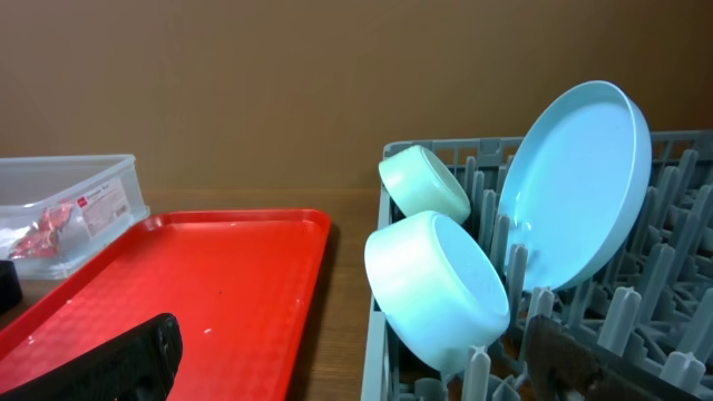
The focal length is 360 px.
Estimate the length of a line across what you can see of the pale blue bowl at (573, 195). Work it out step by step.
True span: about 17.3 cm
Edge pixels: (524, 289), (622, 93)
Span in pixels = sqrt((622 - 524)^2 + (289 - 93)^2) = 219 px
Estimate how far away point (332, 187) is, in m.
0.646
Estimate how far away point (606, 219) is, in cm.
24.9
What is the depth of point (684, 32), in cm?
47.6
